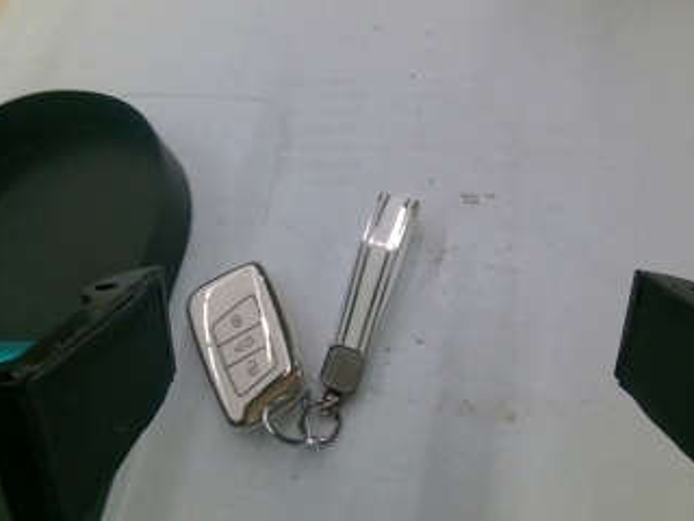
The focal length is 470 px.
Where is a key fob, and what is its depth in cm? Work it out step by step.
Pixel: (243, 337)
Opposite edges: (219, 277), (272, 410)
Size in the image = √((272 - 219)² + (410 - 277)²) = 143 px
Physical size ≈ 6.3 cm
Distance from the camera = focal length · physical size / size in the image = 470 · 6.3 / 143 = 20.7 cm
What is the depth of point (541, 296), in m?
0.203
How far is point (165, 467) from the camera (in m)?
0.198
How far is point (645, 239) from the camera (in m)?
0.206
